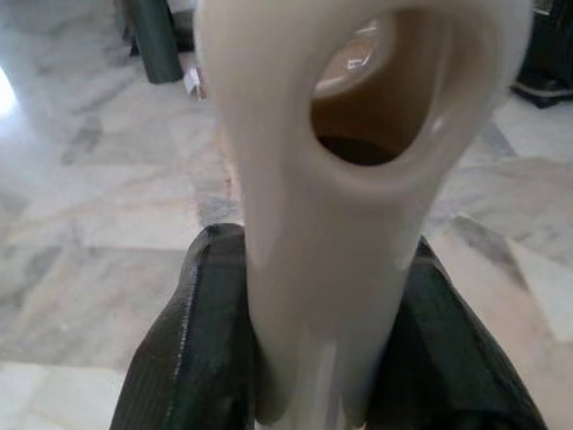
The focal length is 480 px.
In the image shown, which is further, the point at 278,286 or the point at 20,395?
the point at 20,395

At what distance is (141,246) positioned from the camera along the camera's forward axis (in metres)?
1.074

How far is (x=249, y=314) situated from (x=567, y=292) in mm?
1026

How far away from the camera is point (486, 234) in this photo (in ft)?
3.395

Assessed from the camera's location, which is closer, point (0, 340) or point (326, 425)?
point (326, 425)

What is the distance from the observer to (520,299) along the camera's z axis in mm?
924

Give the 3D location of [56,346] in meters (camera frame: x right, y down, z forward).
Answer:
(-0.441, 0.252, 0.903)

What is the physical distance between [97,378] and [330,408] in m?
0.898

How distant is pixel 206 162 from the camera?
1.271 metres

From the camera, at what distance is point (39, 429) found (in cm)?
80.2

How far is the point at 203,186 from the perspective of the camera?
120.6cm

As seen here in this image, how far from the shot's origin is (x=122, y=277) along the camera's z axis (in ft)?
3.320

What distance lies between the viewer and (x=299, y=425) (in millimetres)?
76

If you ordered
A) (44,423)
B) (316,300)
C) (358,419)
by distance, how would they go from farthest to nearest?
(44,423)
(358,419)
(316,300)

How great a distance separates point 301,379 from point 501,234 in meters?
1.065

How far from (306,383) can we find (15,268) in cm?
115.7

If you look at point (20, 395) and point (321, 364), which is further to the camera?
point (20, 395)

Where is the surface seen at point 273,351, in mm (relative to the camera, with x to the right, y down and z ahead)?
(-2, 19, 66)

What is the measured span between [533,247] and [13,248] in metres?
1.144

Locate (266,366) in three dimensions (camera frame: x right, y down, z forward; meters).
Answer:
(-0.003, 0.022, 0.069)

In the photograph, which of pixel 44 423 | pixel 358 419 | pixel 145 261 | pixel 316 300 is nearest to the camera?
pixel 316 300

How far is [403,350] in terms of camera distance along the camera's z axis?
66mm

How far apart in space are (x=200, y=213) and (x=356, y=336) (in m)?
1.096
